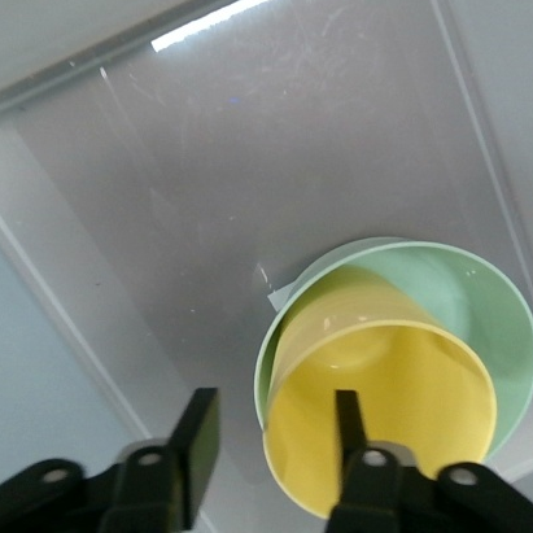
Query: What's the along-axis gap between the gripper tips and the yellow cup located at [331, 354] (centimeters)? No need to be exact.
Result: Roughly 7 cm.
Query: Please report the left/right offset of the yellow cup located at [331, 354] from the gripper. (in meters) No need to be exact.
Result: It's 0.02 m right.
